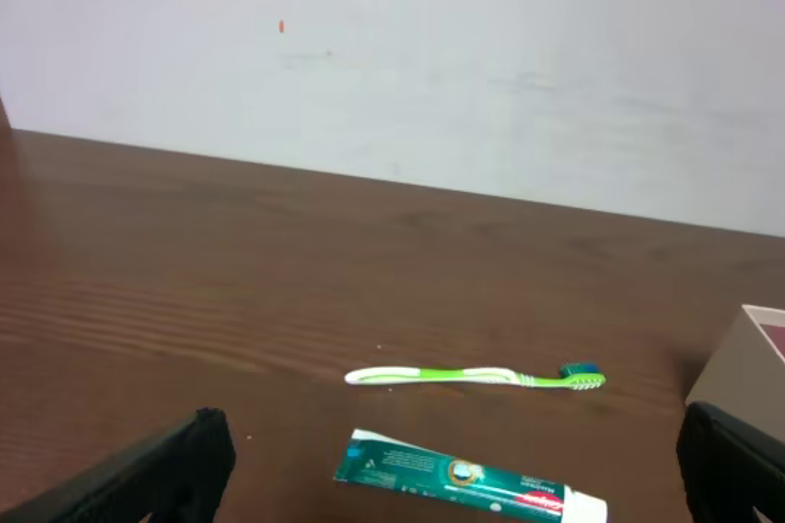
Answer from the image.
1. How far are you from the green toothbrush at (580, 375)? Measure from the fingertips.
27.9 cm.
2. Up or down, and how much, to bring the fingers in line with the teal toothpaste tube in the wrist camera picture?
14.2 cm down.
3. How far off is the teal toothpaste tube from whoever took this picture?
26.0 cm.
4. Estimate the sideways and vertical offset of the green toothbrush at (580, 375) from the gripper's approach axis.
10.1 cm right and 15.7 cm down.
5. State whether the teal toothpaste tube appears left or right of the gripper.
Left.
